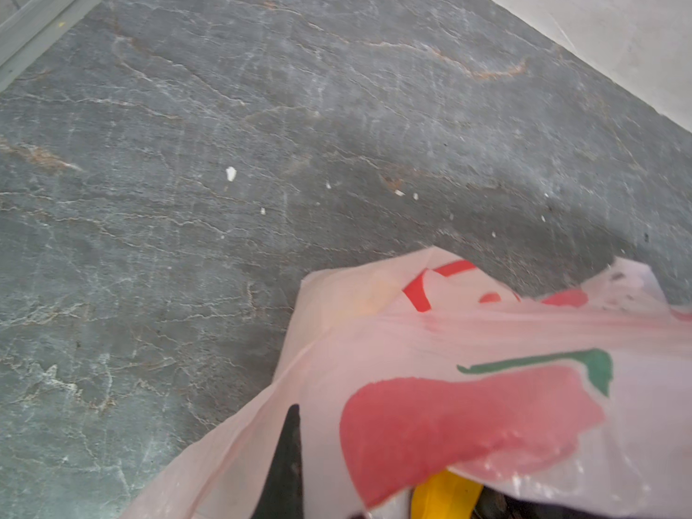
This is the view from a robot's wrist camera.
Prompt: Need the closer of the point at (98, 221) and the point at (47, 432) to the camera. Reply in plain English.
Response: Closer: the point at (47, 432)

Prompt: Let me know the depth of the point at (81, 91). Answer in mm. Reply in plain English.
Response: 189 millimeters from the camera.

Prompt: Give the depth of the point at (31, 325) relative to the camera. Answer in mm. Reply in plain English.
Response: The depth is 152 millimeters.

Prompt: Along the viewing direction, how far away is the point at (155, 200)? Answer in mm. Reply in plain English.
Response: Roughly 189 millimeters.

